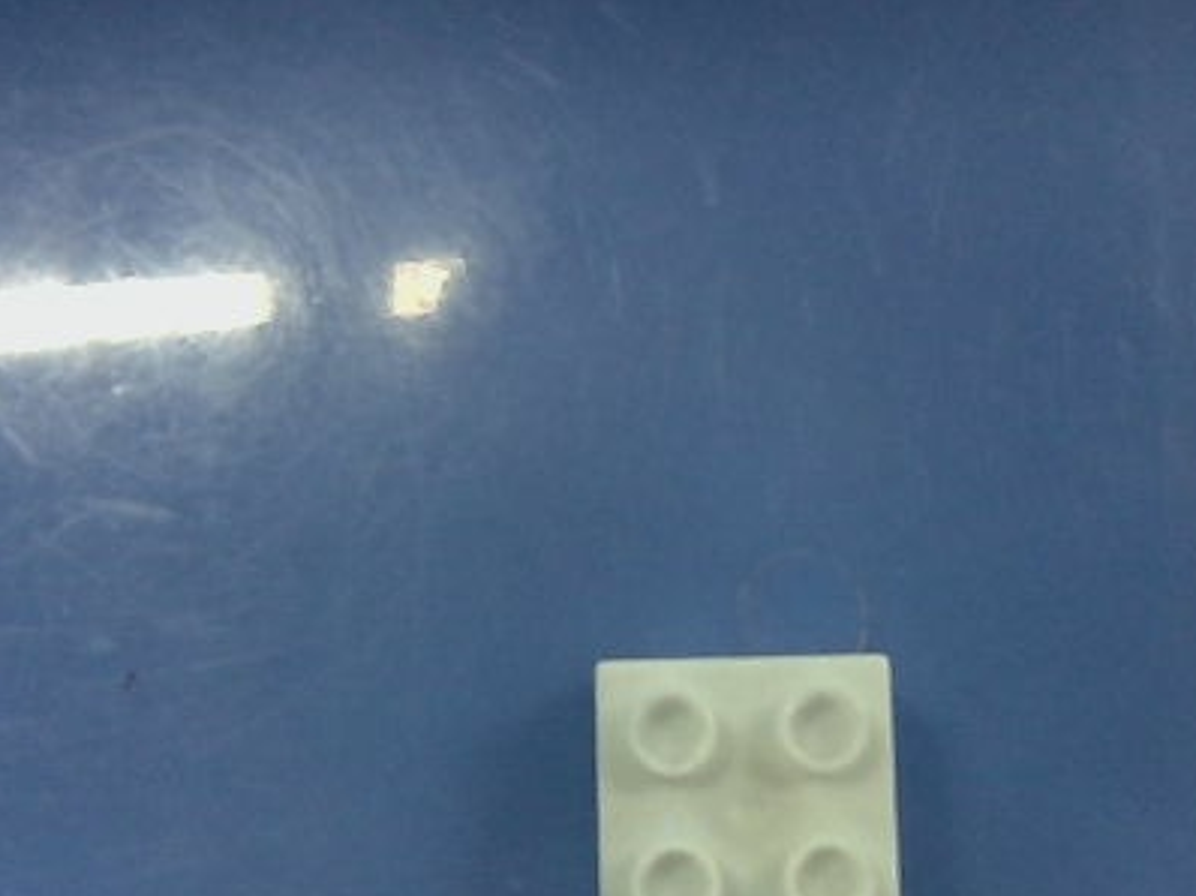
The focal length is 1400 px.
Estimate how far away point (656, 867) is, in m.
0.15
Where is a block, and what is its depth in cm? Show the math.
Location: (746, 807)
Edge pixels: (599, 813), (894, 804)
Apparent size = sqrt((894 - 599)**2 + (813 - 804)**2) = 295 px
Physical size ~ 3.2 cm
Distance from the camera = focal length * physical size / apparent size = 1400 * 3.2 / 295 = 15.2 cm
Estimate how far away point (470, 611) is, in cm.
16.9
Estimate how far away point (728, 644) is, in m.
0.17
